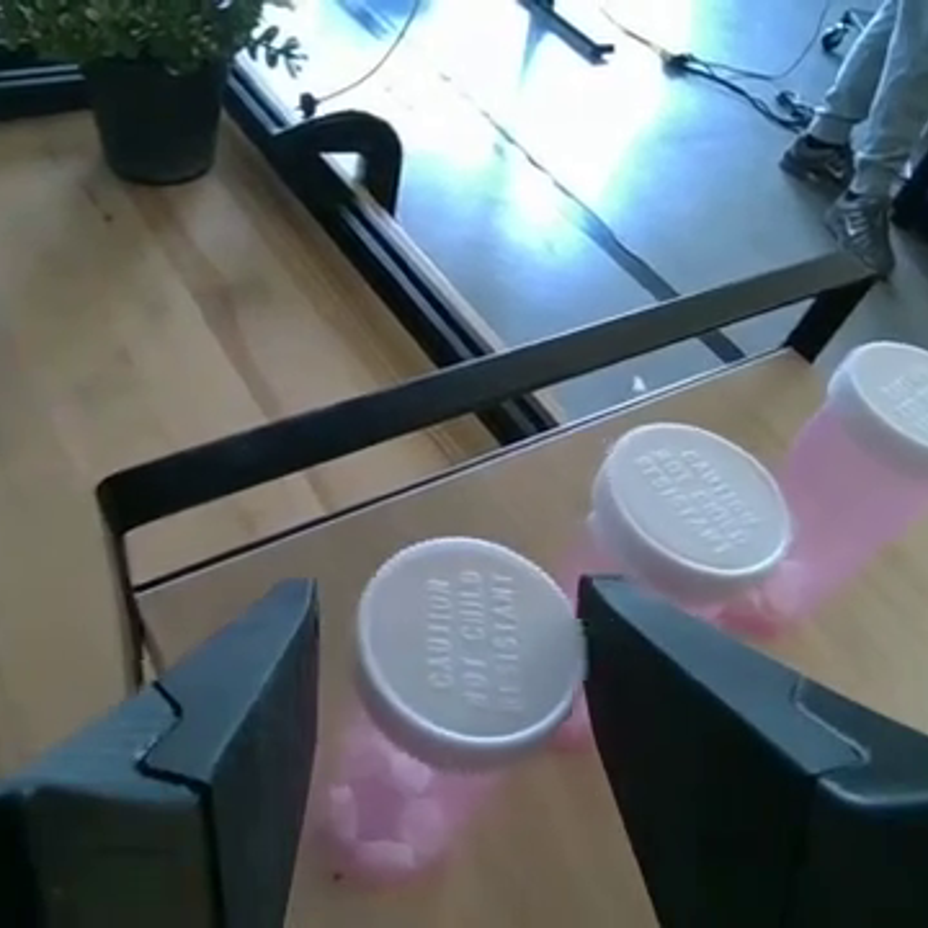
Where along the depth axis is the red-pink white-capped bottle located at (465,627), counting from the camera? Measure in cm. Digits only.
9.8
